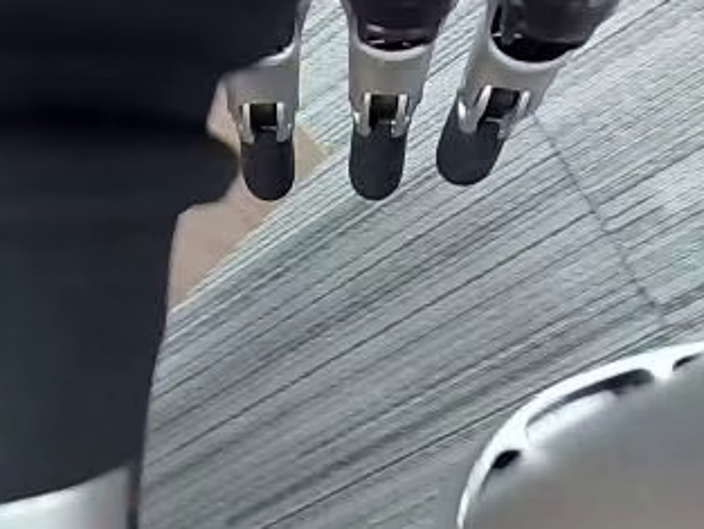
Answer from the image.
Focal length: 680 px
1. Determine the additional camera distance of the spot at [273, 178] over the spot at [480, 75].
4.5 cm
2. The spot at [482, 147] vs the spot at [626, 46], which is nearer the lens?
the spot at [482, 147]
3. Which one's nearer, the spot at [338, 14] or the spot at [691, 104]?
the spot at [691, 104]
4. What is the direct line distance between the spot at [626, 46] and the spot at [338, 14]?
29.2 cm
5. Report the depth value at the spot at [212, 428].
70.0 cm
